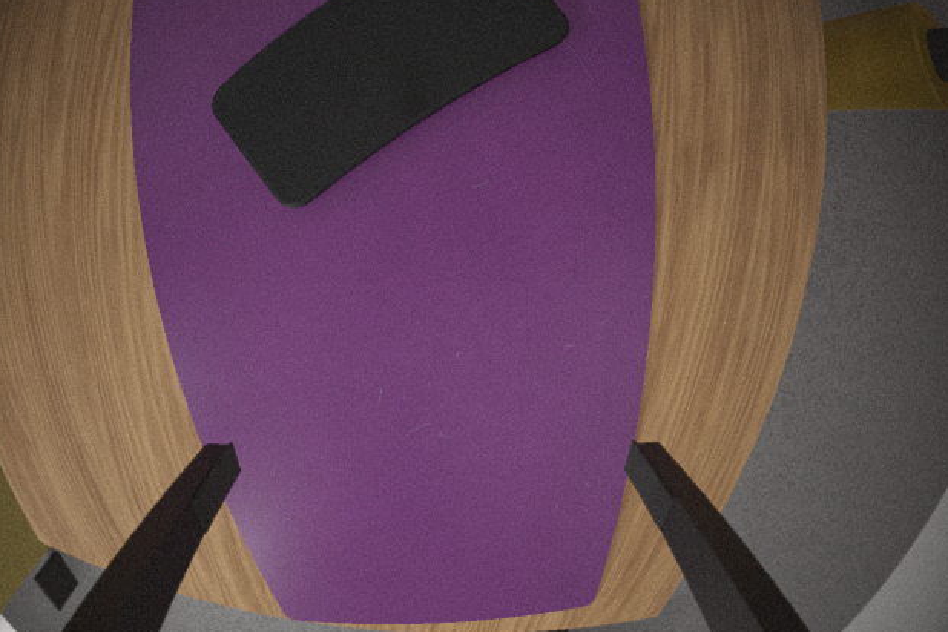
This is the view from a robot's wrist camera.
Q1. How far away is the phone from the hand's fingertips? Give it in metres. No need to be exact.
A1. 0.14m.

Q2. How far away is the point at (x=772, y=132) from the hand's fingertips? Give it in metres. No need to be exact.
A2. 0.23m.

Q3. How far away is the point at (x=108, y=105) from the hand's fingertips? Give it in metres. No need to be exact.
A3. 0.23m.

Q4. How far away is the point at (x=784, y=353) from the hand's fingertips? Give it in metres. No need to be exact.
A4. 0.23m.

